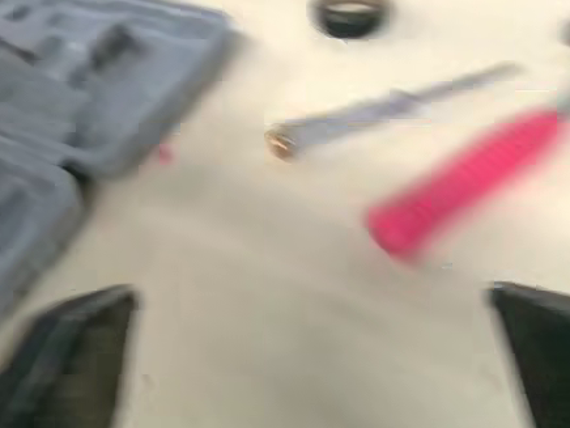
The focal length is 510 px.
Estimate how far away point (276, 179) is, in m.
0.22
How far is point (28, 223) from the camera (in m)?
0.21
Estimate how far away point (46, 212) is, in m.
0.21
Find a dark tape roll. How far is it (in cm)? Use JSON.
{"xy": [349, 8], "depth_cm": 28.8}
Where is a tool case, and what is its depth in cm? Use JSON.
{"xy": [33, 80], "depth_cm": 27.5}
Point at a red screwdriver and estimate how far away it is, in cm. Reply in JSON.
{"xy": [402, 223], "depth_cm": 19.3}
